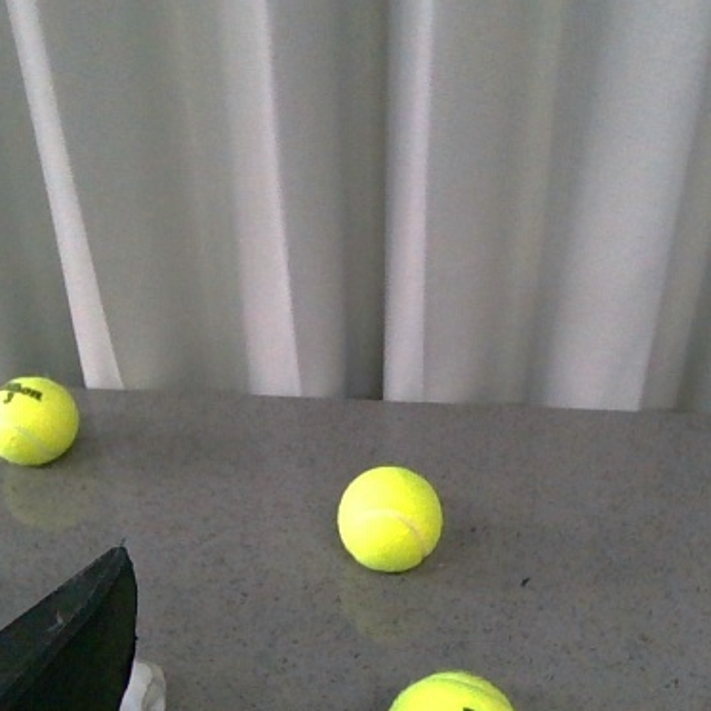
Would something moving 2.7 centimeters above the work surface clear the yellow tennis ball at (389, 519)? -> no
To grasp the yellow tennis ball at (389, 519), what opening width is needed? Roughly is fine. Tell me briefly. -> Around 7 centimeters, I'd say.
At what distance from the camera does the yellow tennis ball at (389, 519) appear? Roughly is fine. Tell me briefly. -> Roughly 47 centimeters.
